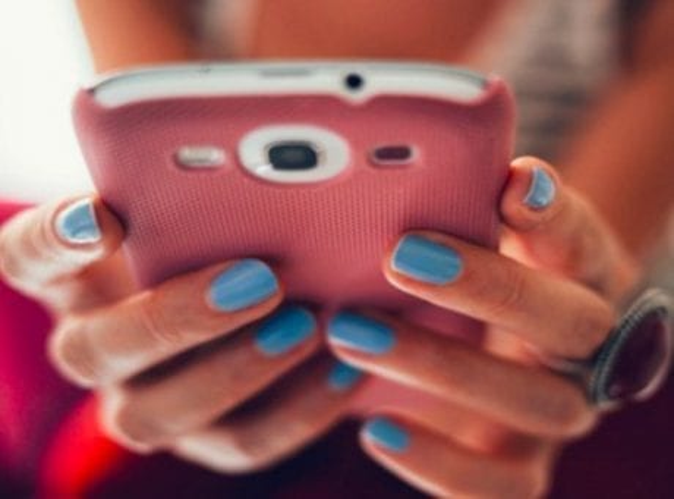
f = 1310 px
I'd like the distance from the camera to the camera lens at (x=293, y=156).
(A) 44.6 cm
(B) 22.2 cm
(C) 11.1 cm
B

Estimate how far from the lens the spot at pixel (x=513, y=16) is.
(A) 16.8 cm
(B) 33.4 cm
B

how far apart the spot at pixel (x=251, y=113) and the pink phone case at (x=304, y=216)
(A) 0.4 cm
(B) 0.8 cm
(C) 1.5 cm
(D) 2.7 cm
D

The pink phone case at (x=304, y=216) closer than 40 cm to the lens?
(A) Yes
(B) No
A

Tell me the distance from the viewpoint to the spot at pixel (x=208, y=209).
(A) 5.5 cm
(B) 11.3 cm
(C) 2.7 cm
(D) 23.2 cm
D

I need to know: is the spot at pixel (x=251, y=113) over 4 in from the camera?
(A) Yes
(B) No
A

